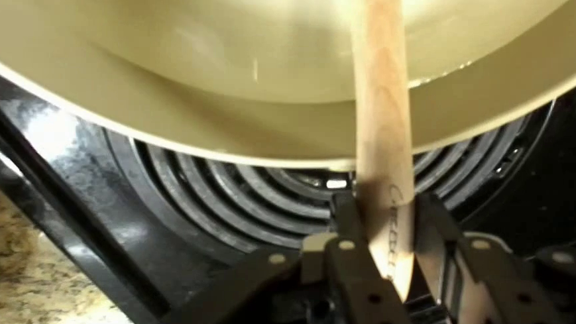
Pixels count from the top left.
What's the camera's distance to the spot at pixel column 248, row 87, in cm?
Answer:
Approx. 18.8 centimeters
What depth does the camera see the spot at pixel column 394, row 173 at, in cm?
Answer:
Approx. 15.6 centimeters
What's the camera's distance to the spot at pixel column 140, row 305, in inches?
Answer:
Approx. 11.0 inches
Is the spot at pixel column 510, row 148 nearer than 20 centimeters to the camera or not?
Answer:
No
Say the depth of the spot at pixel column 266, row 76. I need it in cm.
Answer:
Approx. 19.0 centimeters
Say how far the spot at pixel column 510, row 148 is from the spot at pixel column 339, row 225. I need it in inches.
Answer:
Approx. 6.4 inches
